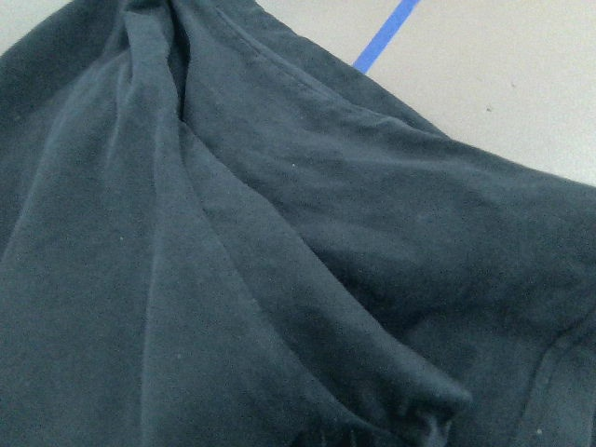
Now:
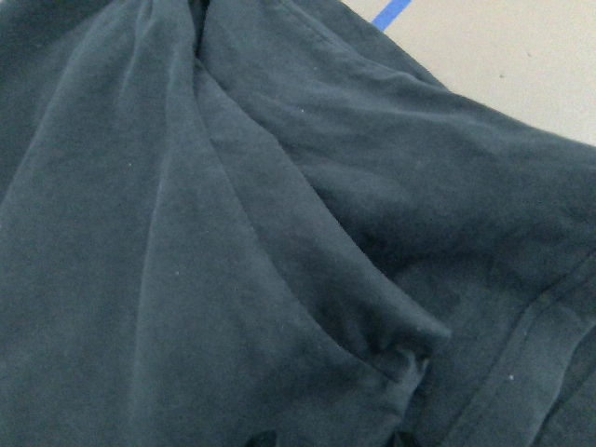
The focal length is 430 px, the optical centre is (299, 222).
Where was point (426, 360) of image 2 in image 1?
[449, 422]
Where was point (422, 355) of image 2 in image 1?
[443, 418]
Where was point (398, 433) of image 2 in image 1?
out of view
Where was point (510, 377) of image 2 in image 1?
[538, 431]
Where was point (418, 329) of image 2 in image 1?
[438, 393]
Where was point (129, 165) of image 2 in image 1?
[121, 240]
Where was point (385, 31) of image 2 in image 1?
[368, 72]
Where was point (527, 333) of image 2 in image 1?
[548, 382]
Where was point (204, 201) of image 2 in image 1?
[202, 276]
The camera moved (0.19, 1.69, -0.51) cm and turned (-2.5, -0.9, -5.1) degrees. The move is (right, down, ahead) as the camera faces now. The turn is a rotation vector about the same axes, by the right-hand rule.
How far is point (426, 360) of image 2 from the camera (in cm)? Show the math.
Match in image 1: (449, 422)
Lens distortion: small
With the camera's turn undone = (449, 422) rotated by (2.5, 0.9, 5.1) degrees = (436, 413)
Disparity in y = 413 − 360 = 53 px
Pixels from centre = 413 − 222 = 191 px
Depth = (focal length × move down − pixels from centre × move ahead) / disparity = (430 × 1.69 − 191 × (-0.51)) / 53 = (726.7 − (-97.41)) / 53 = 824.11 / 53 = 15.5 cm
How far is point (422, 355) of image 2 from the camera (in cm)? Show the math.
Match in image 1: (443, 418)
Lens distortion: small
With the camera's turn undone = (443, 418) rotated by (2.5, 0.9, 5.1) degrees = (431, 409)
Disparity in y = 409 − 355 = 54 px
Pixels from centre = 409 − 222 = 187 px
Depth = (focal length × move down − pixels from centre × move ahead) / disparity = (430 × 1.69 − 187 × (-0.51)) / 54 = (726.7 − (-95.37)) / 54 = 822.07 / 54 = 15.2 cm
